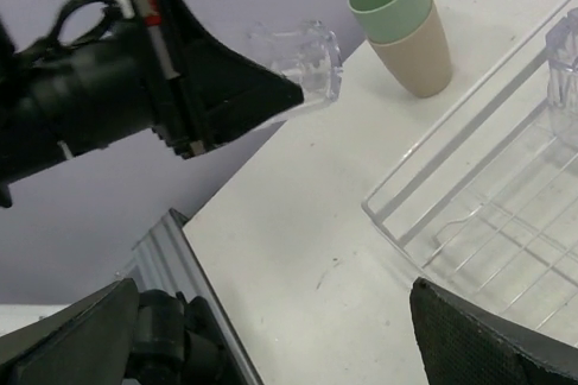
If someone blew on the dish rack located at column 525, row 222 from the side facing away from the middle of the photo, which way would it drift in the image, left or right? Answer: left
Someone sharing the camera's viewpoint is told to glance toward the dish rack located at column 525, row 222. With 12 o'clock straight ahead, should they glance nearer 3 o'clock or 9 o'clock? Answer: 3 o'clock
